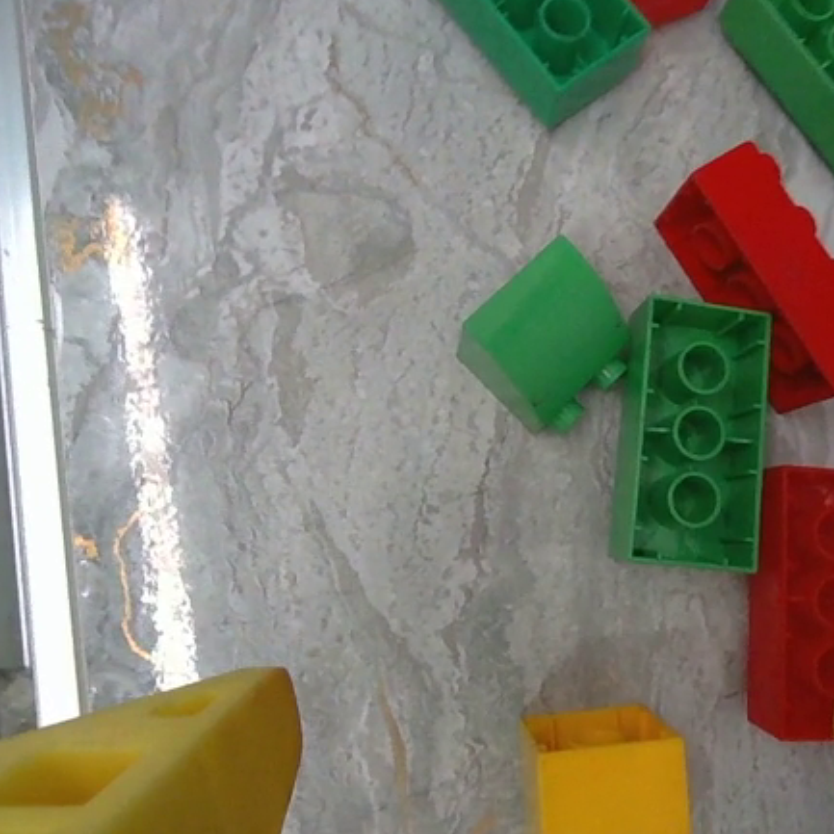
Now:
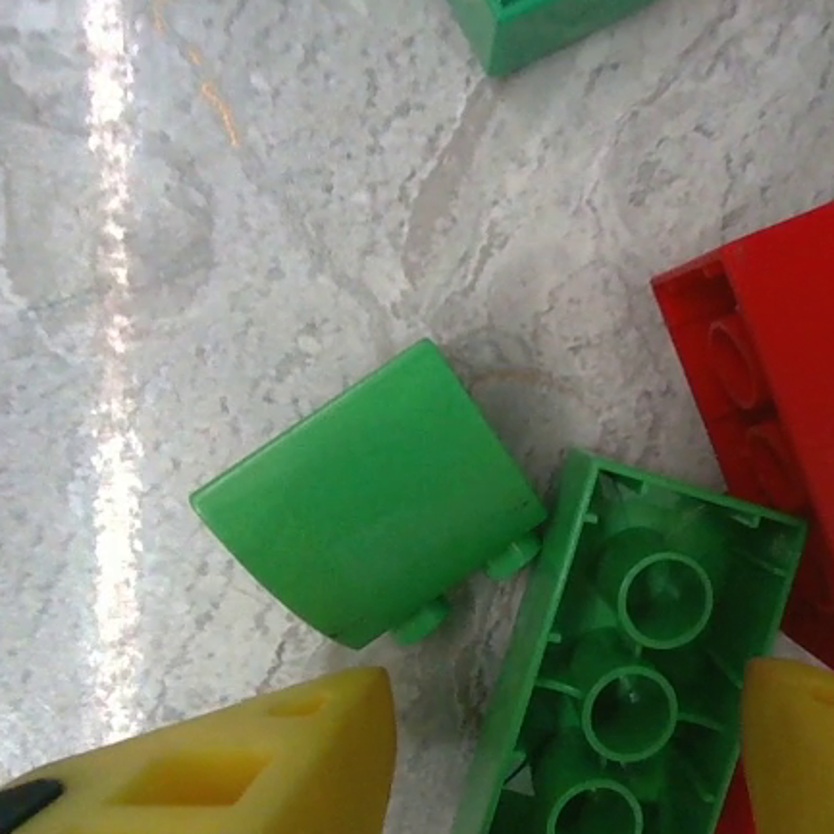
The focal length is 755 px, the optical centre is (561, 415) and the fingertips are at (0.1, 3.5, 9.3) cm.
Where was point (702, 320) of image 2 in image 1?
[687, 232]
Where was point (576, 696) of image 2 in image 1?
[666, 430]
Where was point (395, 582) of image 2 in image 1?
[561, 371]
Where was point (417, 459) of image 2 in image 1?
[565, 297]
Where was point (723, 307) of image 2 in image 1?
[699, 214]
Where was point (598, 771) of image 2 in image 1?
[688, 467]
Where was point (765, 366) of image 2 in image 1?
[726, 226]
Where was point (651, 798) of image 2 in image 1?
[722, 488]
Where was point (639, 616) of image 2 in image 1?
[692, 379]
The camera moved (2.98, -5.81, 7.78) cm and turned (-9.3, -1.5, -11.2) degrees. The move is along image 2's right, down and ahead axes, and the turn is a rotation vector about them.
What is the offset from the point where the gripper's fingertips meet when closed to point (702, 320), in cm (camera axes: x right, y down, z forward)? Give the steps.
Same point in image 1: (687, 232)
Lens distortion: small
Without the rotation = (687, 232) rotated by (9.3, 1.5, 11.2) degrees = (762, 127)
Disparity in y = 127 − 320 = -193 px
Pixels from centre = 127 − 415 = -288 px
Depth = (focal length × move down − pixels from centre × move ahead) ÷ disparity = (755 × (-5.81) − (-288) × 7.78) ÷ (-193) = (-4386.55 − (-2240.64)) ÷ (-193) = -2145.91 ÷ (-193) = 11.1 cm
Right of the camera = (x − centre x) × depth ÷ focal length = (702 − 561) × 11.1 ÷ 755 = 2.1 cm
Down from the camera = (y − centre y) × depth ÷ focal length = (320 − 415) × 11.1 ÷ 755 = -1.4 cm
From the fingertips = (right, down, depth) − fingertips = (2.1, -1.4, 11.1) − (0.1, 3.5, 9.3) = (2.0, -4.9, 1.8) cm
Is that point where the fingertips would close? no
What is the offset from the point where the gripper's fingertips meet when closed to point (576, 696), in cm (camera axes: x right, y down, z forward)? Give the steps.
Same point in image 1: (666, 430)
Lens distortion: small
Without the rotation = (666, 430) rotated by (9.3, 1.5, 11.2) degrees = (694, 330)
Disparity in y = 330 − 696 = -366 px
Pixels from centre = 330 − 415 = -85 px
Depth = (focal length × move down − pixels from centre × move ahead) ÷ disparity = (755 × (-5.81) − (-85) × 7.78) ÷ (-366) = (-4386.55 − (-661.3)) ÷ (-366) = -3725.25 ÷ (-366) = 10.2 cm
Right of the camera = (x − centre x) × depth ÷ focal length = (576 − 561) × 10.2 ÷ 755 = 0.2 cm
Down from the camera = (y − centre y) × depth ÷ focal length = (696 − 415) × 10.2 ÷ 755 = 3.8 cm
From the fingertips = (right, down, depth) − fingertips = (0.2, 3.8, 10.2) − (0.1, 3.5, 9.3) = (0.1, 0.3, 0.9) cm
Is that point where the fingertips would close? maybe
